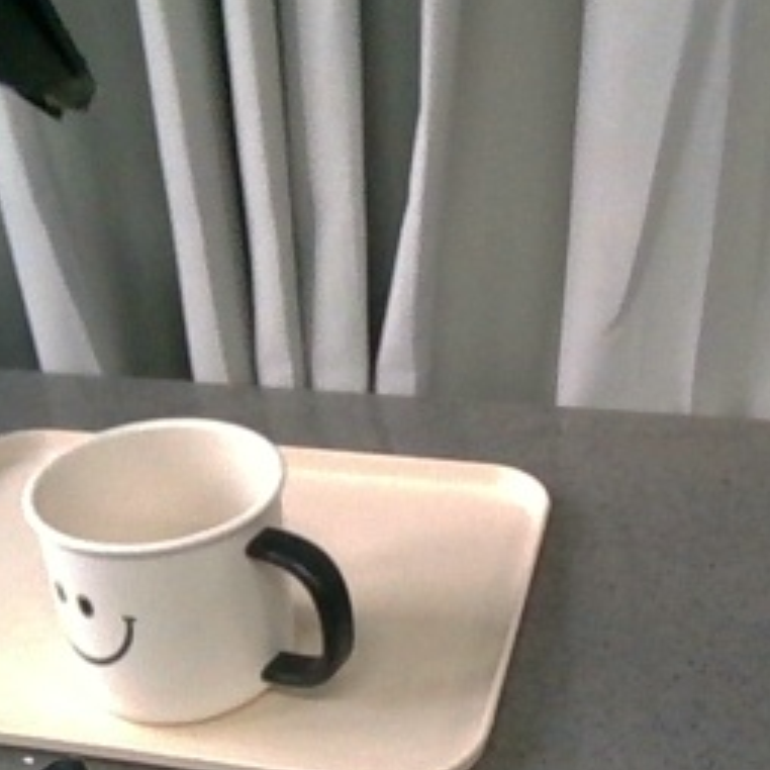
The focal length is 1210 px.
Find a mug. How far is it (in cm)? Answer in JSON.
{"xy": [171, 559], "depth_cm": 41.9}
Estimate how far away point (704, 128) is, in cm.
57.0
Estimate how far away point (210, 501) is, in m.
0.500
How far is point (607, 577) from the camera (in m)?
0.550
